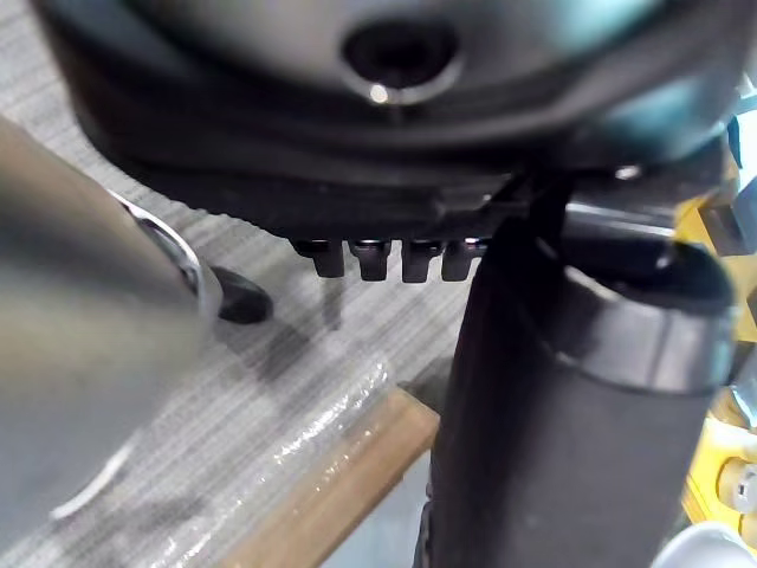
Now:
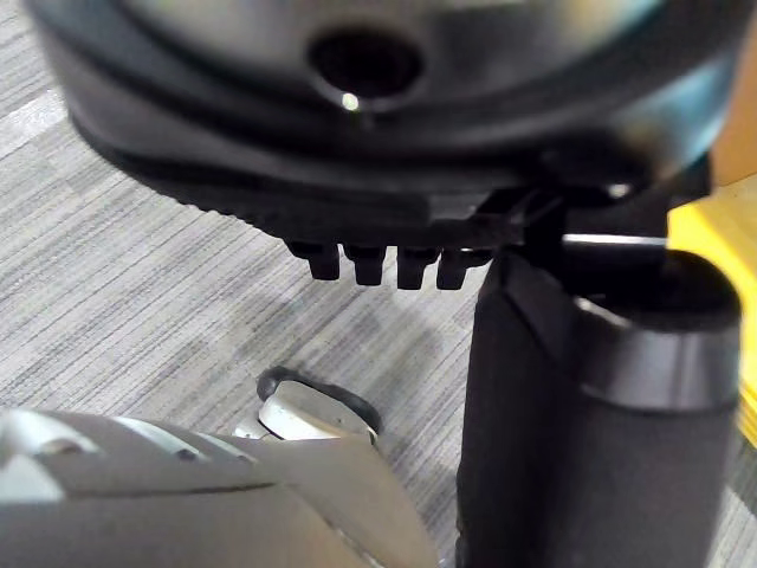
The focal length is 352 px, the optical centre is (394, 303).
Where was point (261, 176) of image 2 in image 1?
on the gripper
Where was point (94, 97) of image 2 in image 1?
moved
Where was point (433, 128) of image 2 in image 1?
moved
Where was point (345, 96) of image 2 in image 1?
moved
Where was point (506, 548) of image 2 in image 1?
on the gripper
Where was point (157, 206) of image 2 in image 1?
[16, 16]
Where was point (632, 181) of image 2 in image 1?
on the gripper
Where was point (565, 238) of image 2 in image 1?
moved
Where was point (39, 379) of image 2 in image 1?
out of view
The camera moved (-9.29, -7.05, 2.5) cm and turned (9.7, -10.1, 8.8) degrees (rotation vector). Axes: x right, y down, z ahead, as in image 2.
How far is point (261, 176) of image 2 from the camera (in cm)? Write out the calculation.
In image 1: it moves with the camera, so can't triangulate
Depth by eye ≈ 5.3 cm
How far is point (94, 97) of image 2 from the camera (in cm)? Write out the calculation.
In image 1: it moved, so can't triangulate
Depth by eye ≈ 4.5 cm
